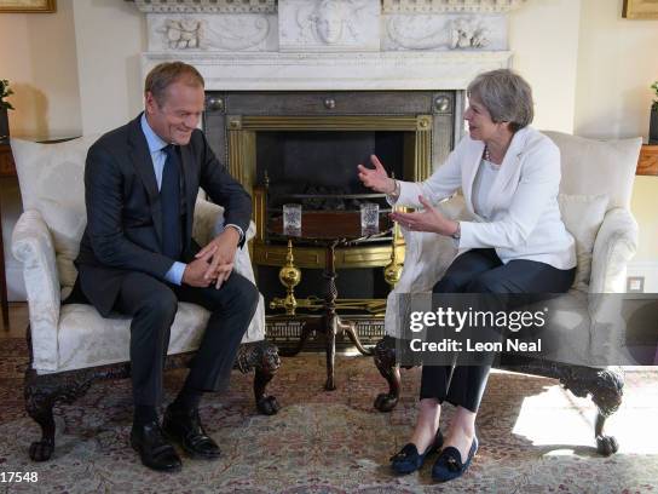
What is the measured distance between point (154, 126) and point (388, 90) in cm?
156

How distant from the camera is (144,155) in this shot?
90.2 inches

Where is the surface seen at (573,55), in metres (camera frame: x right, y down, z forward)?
(1.10, -0.86, 3.54)

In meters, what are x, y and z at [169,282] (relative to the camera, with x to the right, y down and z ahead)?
(-0.47, 0.10, 2.32)

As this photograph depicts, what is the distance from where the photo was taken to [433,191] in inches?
103

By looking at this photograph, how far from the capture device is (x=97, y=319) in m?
2.24

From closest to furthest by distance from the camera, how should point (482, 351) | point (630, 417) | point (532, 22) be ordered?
1. point (482, 351)
2. point (630, 417)
3. point (532, 22)

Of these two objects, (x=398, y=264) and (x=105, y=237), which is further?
(x=398, y=264)

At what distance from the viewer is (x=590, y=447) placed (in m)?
2.35

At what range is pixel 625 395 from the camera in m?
2.75

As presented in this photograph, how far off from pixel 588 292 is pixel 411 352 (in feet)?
1.86

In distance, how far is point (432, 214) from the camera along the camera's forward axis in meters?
2.20

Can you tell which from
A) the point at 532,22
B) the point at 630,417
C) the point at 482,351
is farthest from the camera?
the point at 532,22

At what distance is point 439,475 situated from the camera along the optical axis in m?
2.13

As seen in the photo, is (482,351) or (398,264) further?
(398,264)

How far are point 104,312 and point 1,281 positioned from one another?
152cm

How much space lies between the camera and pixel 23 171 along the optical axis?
2.65m

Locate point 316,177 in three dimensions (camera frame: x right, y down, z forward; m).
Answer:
(-0.06, -0.35, 3.99)

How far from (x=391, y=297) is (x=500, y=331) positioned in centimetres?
38

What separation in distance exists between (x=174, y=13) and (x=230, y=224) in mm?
1438

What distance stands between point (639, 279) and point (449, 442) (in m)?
2.23

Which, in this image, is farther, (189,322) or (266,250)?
(266,250)

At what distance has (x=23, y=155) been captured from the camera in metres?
2.66
